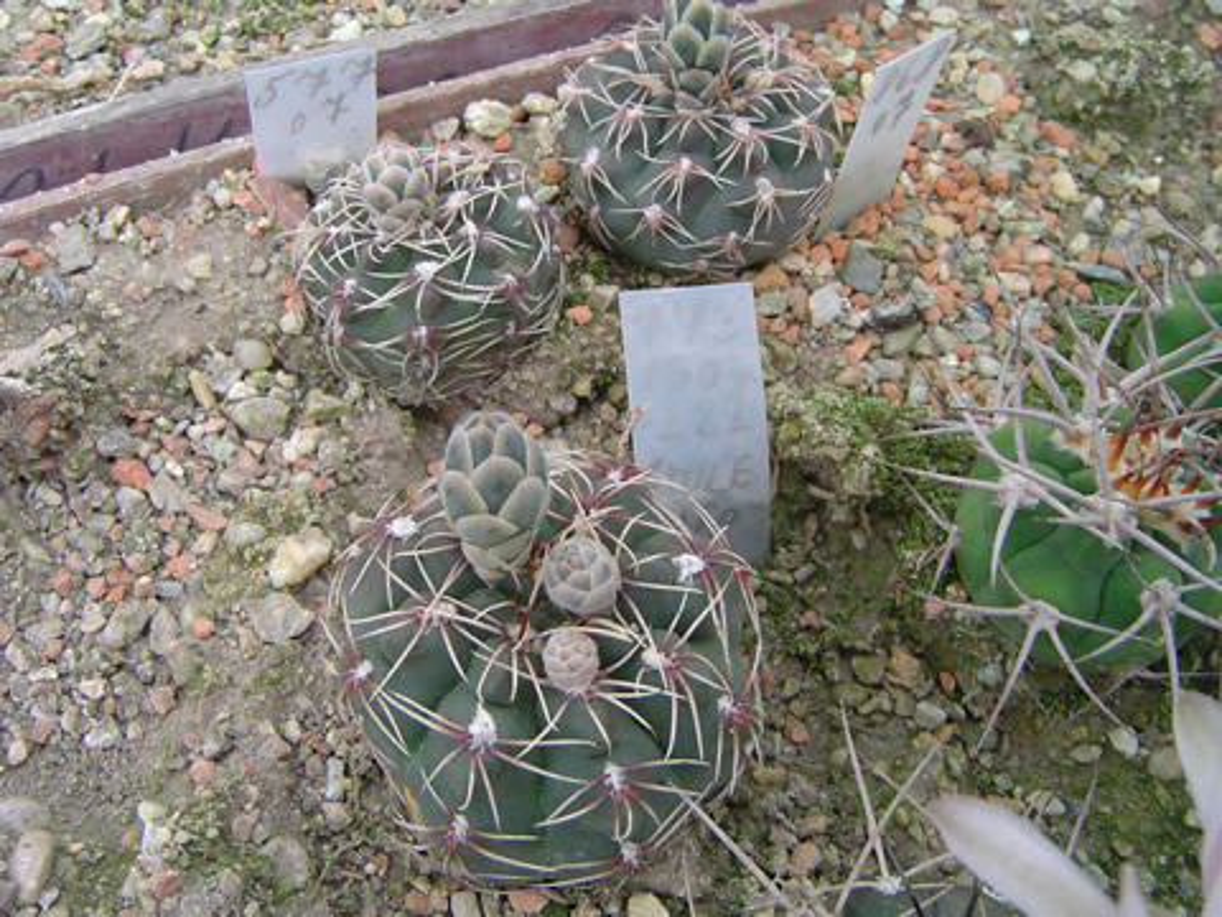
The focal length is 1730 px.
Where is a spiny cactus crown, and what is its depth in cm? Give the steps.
Pixel: (548, 658)
Edges: (467, 424), (625, 872)
Span in the image = sqrt((625 - 467)^2 + (872 - 424)^2) = 475 px
True span ≈ 7.2 cm
Depth = focal length * true span / span in the image = 1730 * 7.2 / 475 = 26.2 cm
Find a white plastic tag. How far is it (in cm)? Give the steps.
Pixel: (703, 401)
Edges: (673, 291), (747, 559)
Span in the image = sqrt((747 - 673)^2 + (559 - 291)^2) = 278 px
True span ≈ 5.1 cm
Depth = focal length * true span / span in the image = 1730 * 5.1 / 278 = 31.7 cm
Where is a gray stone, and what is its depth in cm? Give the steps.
Pixel: (31, 864)
Edges: (24, 902), (39, 829)
Span in the image = sqrt((39 - 24)^2 + (902 - 829)^2) = 75 px
True span ≈ 1.3 cm
Depth = focal length * true span / span in the image = 1730 * 1.3 / 75 = 30.0 cm
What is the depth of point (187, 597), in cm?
32.9
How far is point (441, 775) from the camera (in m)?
0.261
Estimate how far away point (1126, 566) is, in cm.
27.6
